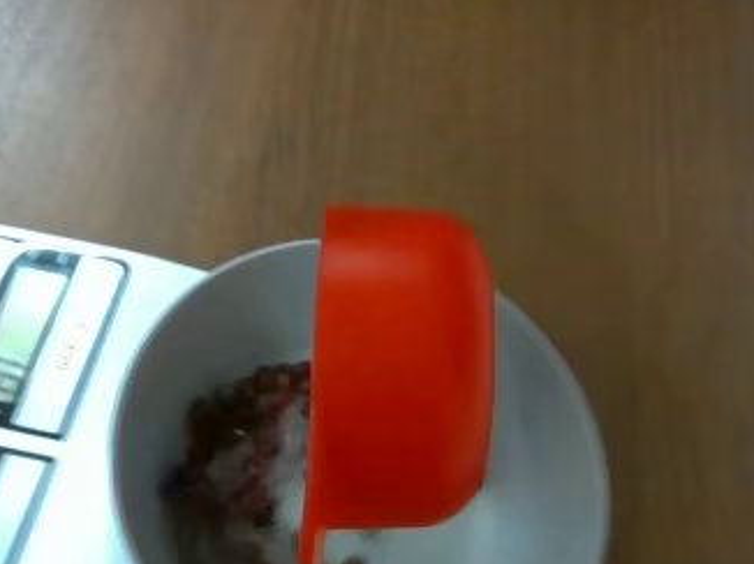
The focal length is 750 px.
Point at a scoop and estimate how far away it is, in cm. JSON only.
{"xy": [405, 297], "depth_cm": 10.3}
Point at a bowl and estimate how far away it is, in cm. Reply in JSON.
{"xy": [514, 555], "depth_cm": 20.7}
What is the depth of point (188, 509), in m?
0.200
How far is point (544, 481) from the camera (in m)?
0.205
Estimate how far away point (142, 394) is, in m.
0.180
